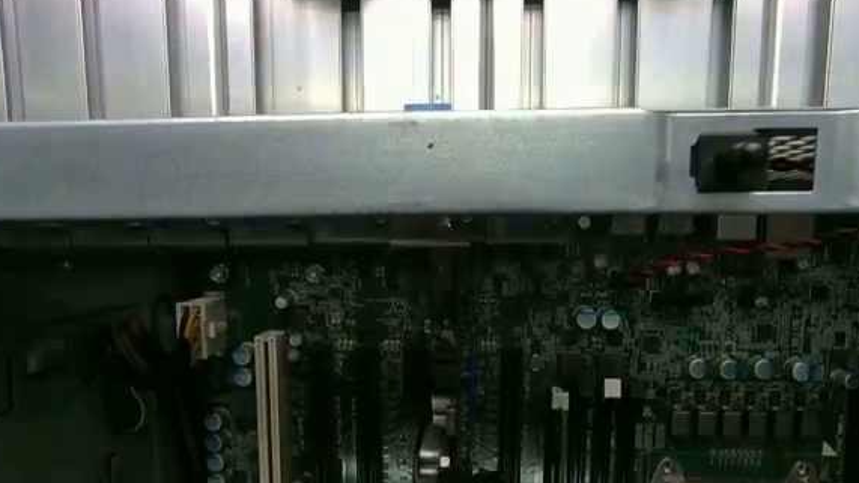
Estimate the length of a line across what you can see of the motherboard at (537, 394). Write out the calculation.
Real size ≈ 26.9 cm
Endpoints: (213, 376), (846, 412)
Size in pixels = √((846 − 213)² + (412 − 376)²) = 634 px
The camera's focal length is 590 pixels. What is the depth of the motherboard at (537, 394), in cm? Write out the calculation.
Distance = focal length × real size ÷ size in pixels = 590 × 26.9 ÷ 634 = 25.0 cm
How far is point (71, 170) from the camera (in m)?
0.10
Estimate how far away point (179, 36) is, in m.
0.26
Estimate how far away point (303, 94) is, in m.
0.26
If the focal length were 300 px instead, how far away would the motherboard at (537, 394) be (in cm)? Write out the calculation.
Distance = focal length × real size ÷ size in pixels = 300 × 26.9 ÷ 634 = 12.7 cm
